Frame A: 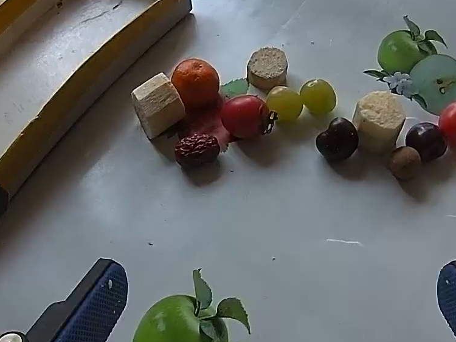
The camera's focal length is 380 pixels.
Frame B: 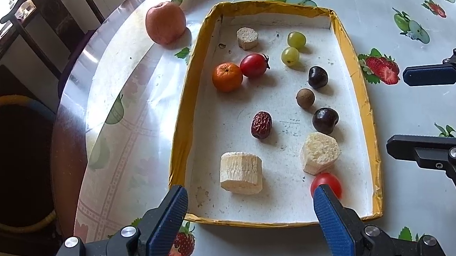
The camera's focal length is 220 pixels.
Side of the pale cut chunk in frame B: right.
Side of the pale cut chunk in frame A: left.
